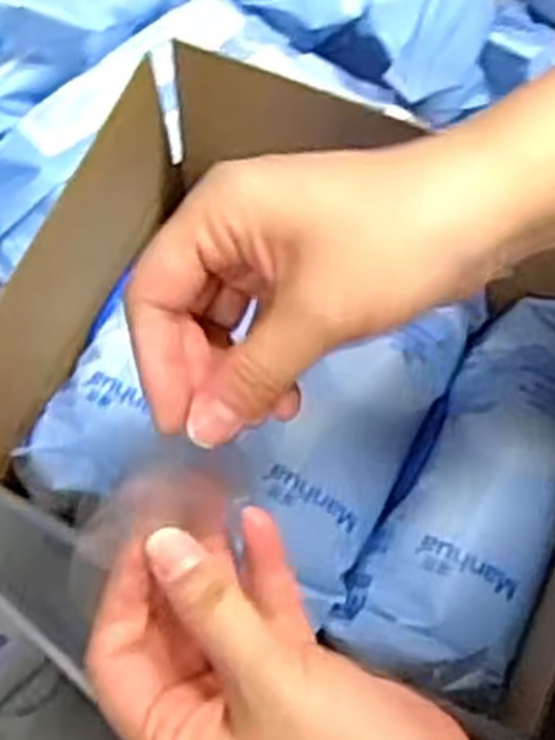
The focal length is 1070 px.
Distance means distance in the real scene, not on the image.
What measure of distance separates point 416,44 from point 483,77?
0.128 m

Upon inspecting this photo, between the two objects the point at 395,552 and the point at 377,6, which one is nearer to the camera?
the point at 395,552

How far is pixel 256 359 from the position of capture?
314mm

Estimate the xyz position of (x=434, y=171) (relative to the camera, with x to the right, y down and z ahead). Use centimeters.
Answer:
(4.5, -5.8, 31.5)

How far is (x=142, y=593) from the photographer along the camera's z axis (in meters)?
0.333

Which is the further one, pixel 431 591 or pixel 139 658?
pixel 431 591

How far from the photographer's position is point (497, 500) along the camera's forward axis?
471 mm

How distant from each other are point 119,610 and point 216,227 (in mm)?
121

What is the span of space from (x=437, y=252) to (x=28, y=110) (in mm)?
364

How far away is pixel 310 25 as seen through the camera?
0.666m

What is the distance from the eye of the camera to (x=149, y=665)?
32.7cm

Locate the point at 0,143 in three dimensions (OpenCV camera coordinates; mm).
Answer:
(-157, -128, 592)

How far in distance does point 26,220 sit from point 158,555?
0.961 ft

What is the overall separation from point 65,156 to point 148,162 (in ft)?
0.327

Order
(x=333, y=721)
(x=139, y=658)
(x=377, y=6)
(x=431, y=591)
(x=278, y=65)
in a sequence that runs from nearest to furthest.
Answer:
(x=333, y=721) < (x=139, y=658) < (x=431, y=591) < (x=278, y=65) < (x=377, y=6)

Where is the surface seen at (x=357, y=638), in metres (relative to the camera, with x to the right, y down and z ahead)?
(0.033, 0.112, 0.454)

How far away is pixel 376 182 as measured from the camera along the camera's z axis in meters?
0.313

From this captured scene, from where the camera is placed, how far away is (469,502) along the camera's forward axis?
1.544 ft

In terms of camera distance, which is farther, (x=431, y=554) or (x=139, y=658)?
(x=431, y=554)

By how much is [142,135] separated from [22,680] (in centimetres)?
27.9

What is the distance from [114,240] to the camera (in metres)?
0.494

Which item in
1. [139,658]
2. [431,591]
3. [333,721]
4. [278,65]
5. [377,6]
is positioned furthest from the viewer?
[377,6]

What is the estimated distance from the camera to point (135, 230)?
50.1cm
